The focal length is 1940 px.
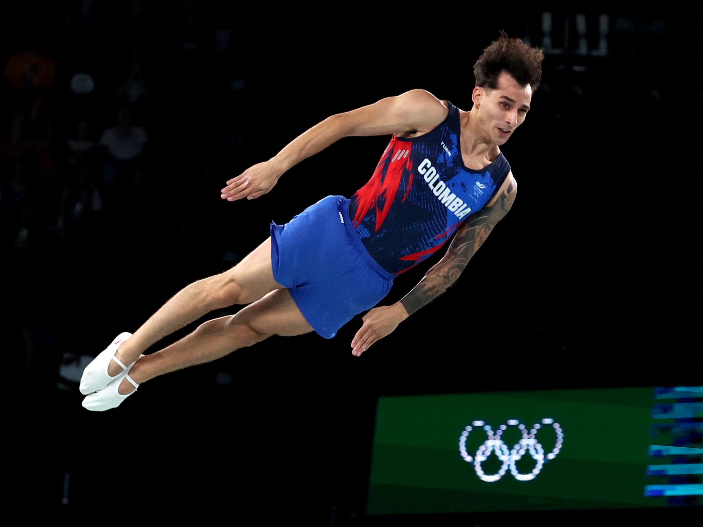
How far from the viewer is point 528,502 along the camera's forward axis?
34.9 feet

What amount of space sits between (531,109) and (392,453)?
1.95 metres

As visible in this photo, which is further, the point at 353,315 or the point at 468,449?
the point at 468,449

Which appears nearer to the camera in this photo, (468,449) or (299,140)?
(299,140)

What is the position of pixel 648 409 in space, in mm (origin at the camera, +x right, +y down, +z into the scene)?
(1656, 814, 10843)

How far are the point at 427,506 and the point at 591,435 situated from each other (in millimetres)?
1012

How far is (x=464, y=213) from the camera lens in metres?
7.26

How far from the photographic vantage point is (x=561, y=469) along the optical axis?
10.7 metres

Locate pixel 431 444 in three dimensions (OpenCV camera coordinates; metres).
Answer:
(0.43, 0.97, 10.37)

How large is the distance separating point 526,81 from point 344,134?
2.20 ft

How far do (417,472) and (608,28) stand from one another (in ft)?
8.40

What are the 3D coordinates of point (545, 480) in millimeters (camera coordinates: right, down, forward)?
(1059, 1189, 10629)

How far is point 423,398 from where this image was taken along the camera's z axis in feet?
33.8

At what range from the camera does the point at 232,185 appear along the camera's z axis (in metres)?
6.46

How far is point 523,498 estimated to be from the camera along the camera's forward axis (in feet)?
34.8

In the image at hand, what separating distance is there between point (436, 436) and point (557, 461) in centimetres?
74

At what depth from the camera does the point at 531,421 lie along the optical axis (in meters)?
10.6

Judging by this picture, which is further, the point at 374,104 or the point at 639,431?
the point at 639,431

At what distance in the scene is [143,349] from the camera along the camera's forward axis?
7185 millimetres

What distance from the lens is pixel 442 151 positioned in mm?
7052

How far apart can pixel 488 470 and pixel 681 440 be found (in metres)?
1.21
